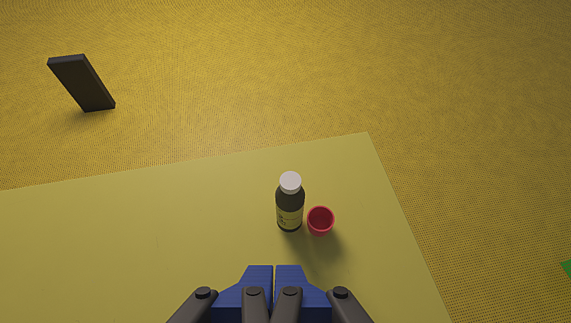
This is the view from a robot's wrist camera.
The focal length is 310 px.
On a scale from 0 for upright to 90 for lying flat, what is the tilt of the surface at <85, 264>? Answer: 90°
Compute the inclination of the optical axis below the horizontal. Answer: 57°
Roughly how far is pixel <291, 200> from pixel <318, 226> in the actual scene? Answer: 119 mm
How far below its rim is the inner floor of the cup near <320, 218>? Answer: 30 mm
